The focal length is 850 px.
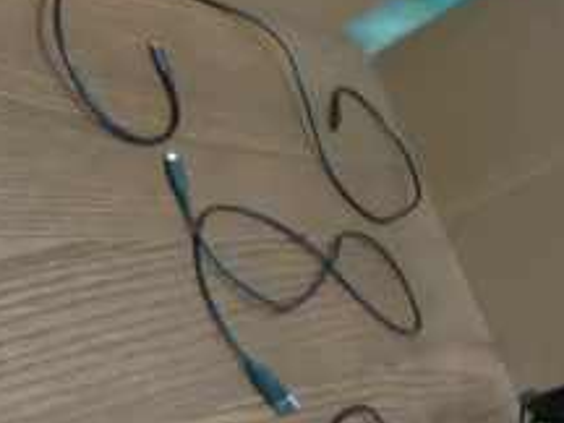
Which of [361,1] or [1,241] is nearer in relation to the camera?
[1,241]

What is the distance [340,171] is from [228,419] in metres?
0.371

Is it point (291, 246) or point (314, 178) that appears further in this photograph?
point (314, 178)

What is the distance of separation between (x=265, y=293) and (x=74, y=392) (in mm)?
234

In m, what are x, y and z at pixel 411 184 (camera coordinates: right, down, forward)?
(0.136, -0.029, 1.010)

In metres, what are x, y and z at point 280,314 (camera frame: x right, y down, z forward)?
(-0.003, 0.080, 0.670)

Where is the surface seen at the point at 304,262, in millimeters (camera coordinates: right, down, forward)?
(16, 43, 737)

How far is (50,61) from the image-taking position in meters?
0.570

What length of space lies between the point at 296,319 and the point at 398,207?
30.0 centimetres

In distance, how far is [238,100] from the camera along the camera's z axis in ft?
2.521

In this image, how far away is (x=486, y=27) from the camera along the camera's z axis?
3.409 ft

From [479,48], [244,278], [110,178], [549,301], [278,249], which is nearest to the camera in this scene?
[110,178]

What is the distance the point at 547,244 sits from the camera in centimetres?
98.5

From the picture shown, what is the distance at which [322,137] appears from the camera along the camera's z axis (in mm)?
878

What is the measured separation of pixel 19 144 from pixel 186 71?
23.4 centimetres

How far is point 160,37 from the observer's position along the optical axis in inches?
27.71

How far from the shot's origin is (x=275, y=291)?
0.679 metres

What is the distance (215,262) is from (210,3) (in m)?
0.291

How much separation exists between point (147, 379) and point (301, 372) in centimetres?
17.6

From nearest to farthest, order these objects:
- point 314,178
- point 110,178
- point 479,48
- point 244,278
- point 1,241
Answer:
1. point 1,241
2. point 110,178
3. point 244,278
4. point 314,178
5. point 479,48

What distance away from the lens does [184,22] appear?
74.8 centimetres

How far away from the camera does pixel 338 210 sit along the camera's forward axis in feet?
2.728

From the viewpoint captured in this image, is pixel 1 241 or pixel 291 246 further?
pixel 291 246
